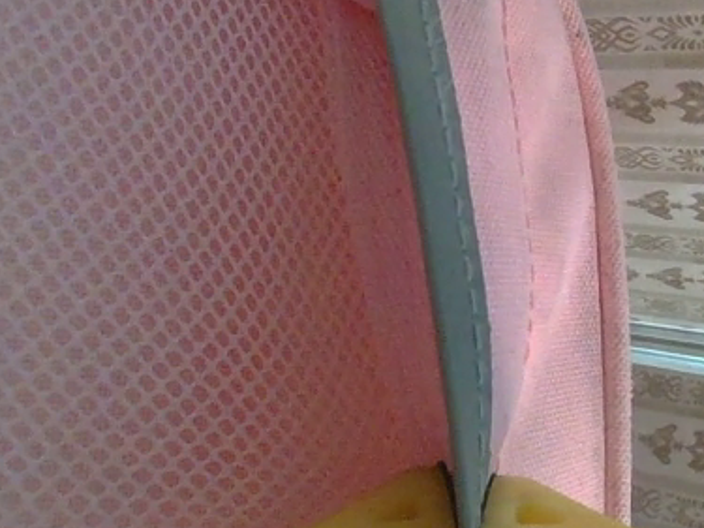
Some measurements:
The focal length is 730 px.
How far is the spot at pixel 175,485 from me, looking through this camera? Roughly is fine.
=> roughly 0.10m
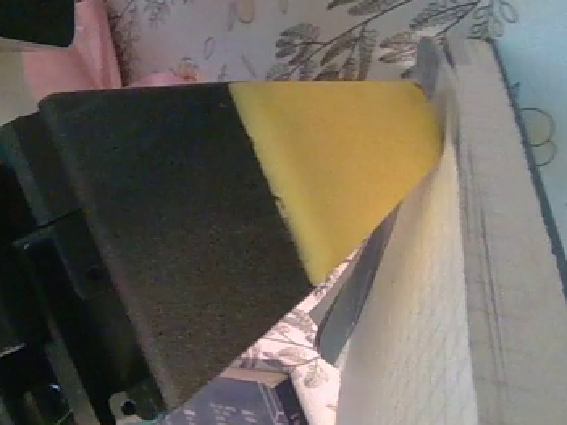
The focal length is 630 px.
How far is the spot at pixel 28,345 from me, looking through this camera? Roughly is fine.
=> roughly 0.11m
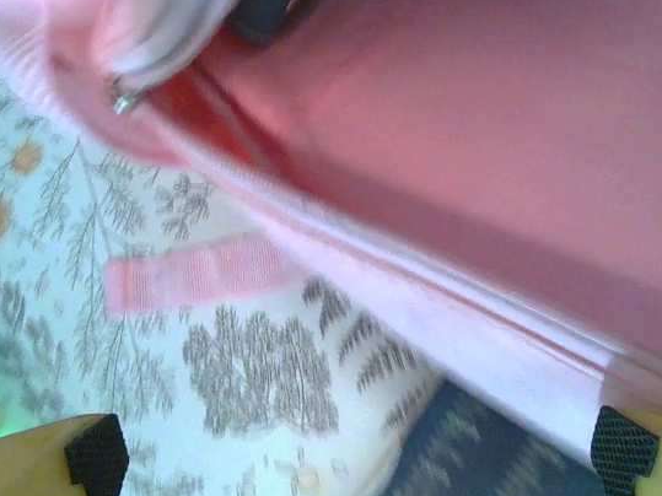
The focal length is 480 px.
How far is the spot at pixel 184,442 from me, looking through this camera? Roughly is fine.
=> roughly 0.20m
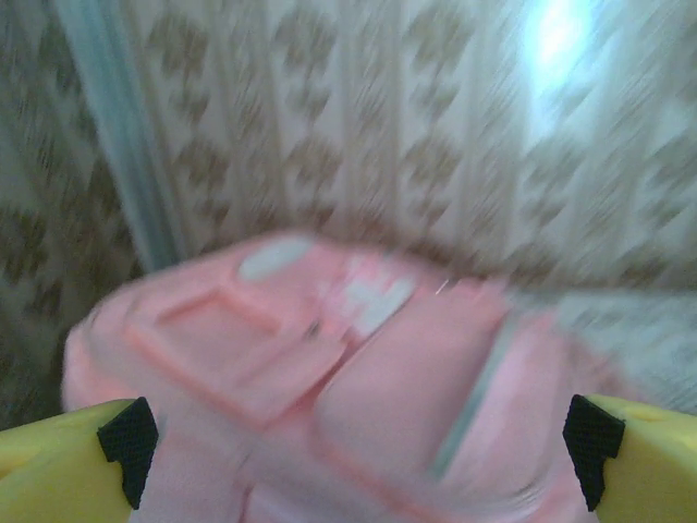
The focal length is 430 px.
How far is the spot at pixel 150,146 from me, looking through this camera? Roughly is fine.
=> roughly 0.52m
